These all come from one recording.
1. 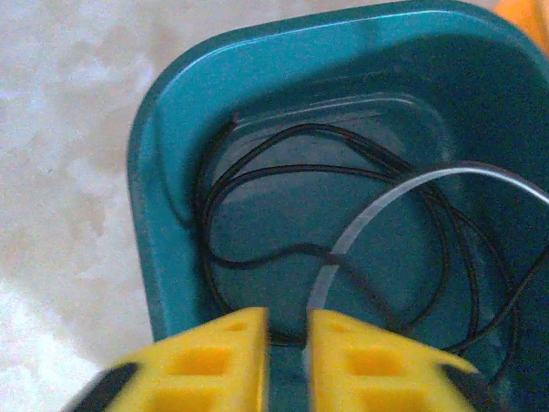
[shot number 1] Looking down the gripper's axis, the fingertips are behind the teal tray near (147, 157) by 4.7 centimeters.
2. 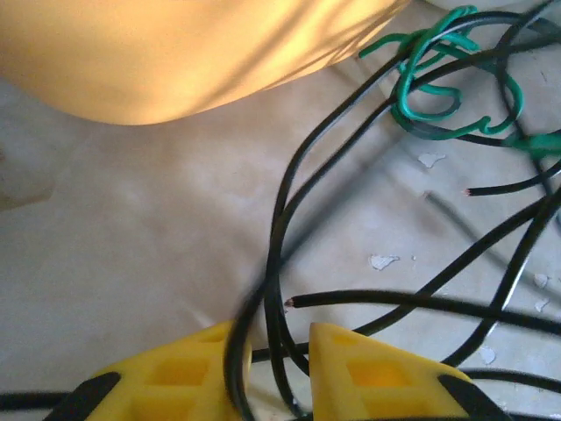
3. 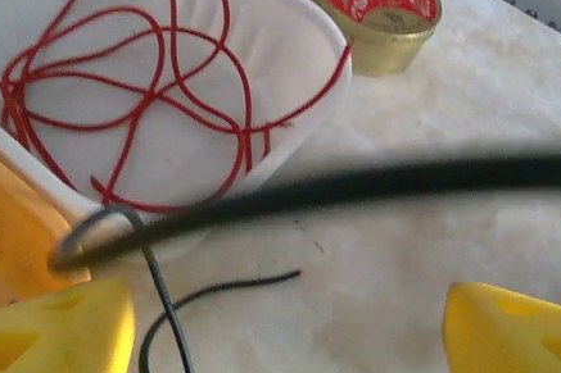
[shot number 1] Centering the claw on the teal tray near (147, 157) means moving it 4.9 centimeters to the left and 3.0 centimeters up.
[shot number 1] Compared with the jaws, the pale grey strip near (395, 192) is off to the right.
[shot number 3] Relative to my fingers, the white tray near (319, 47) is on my right.
